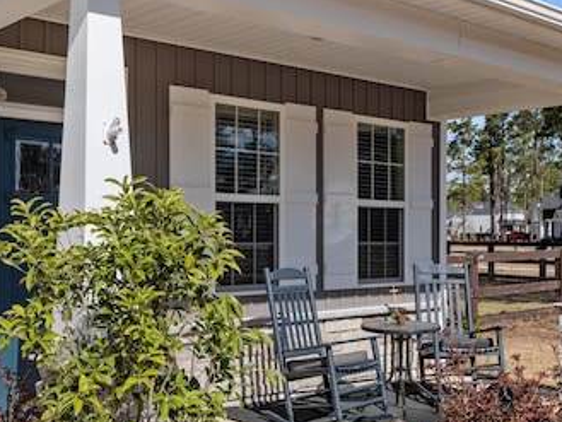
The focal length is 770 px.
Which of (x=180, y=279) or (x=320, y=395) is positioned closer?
(x=180, y=279)

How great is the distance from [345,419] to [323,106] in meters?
2.70

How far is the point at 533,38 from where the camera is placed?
18.0 ft

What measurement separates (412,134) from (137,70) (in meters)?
3.05

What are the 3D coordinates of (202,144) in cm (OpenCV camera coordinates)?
(-58, -49, 569)

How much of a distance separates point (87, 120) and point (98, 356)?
1.09m

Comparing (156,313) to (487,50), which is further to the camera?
(487,50)

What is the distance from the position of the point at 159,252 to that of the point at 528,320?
28.9 feet

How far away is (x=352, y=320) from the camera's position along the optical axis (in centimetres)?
677

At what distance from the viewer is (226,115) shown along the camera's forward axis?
598cm

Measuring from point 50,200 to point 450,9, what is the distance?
2.80 metres

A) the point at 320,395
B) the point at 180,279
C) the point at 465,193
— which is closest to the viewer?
the point at 180,279

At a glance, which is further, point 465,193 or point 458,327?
point 465,193

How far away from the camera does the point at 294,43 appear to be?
5.73 m

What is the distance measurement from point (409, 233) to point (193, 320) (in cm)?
499

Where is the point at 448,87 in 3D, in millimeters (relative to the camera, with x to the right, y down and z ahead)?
(1597, -1171, 7422)

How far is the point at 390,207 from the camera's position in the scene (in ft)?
23.9

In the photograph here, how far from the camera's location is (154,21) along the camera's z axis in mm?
5072

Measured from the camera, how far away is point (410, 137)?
7399 millimetres

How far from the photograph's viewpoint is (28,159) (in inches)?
193

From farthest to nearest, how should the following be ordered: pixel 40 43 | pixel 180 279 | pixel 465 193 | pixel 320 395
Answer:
pixel 465 193, pixel 320 395, pixel 40 43, pixel 180 279

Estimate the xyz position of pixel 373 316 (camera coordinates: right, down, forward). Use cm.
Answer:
(83, 96, 694)

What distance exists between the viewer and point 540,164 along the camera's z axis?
114 feet
